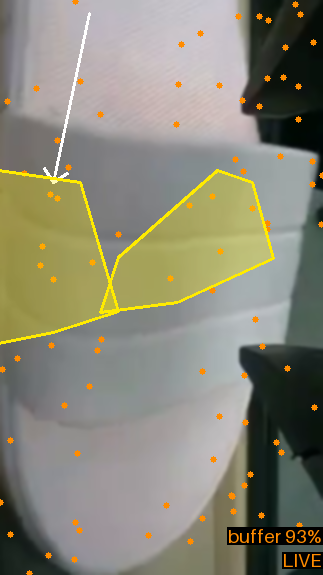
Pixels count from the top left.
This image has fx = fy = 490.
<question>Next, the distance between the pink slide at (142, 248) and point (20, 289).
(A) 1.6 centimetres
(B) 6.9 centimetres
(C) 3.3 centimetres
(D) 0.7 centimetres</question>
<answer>(C)</answer>
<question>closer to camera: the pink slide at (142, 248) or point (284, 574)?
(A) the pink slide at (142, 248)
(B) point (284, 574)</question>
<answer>(A)</answer>
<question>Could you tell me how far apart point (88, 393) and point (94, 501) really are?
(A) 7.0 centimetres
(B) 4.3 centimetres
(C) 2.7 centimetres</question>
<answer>(B)</answer>
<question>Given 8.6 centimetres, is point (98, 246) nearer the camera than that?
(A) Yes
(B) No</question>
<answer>(B)</answer>
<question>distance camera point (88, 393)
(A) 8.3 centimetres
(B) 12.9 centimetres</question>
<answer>(B)</answer>
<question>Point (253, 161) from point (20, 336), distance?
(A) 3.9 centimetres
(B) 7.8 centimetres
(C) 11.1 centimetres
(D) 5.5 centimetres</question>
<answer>(B)</answer>
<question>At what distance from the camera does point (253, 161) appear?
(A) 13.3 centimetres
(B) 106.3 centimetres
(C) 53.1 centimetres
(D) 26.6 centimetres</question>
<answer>(A)</answer>
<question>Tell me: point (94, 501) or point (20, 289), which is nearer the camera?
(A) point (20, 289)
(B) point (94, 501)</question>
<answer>(A)</answer>
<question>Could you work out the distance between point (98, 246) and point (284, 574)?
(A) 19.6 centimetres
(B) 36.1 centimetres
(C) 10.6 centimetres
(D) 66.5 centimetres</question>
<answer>(A)</answer>
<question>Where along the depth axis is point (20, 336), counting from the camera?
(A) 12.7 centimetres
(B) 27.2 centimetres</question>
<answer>(A)</answer>
